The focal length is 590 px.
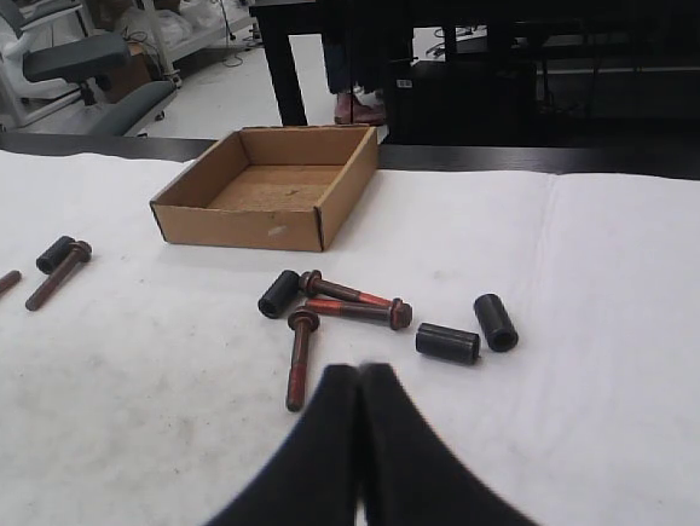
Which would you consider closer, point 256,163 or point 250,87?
point 256,163

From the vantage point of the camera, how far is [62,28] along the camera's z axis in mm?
3289

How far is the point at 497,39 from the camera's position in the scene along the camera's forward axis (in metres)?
1.982

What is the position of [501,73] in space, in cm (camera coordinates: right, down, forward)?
(47.8, -60.1, 185.7)

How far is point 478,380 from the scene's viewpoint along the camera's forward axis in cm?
32.9

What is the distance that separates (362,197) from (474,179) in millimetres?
101

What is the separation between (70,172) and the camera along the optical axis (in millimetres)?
685

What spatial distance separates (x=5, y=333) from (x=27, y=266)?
9.5cm

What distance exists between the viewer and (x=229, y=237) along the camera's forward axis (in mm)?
481

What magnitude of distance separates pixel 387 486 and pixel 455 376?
266mm

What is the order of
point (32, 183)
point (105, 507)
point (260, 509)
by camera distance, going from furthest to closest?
point (32, 183) → point (105, 507) → point (260, 509)

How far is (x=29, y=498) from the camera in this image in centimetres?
31.2

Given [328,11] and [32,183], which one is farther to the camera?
[328,11]

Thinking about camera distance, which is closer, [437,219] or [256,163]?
[437,219]

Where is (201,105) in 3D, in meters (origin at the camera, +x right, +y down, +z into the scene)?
(-0.805, -0.851, 3.193)

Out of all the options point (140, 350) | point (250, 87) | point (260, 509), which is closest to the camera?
point (260, 509)

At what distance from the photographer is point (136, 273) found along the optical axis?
0.479 meters

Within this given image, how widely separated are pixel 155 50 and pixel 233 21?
0.639 meters

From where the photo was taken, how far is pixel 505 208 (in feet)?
1.548

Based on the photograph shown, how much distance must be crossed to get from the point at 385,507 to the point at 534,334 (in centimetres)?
29.8

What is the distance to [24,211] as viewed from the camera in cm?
61.4

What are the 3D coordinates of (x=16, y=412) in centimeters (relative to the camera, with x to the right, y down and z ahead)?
(-20.2, 9.1, 36.7)

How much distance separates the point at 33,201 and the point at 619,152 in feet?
1.915
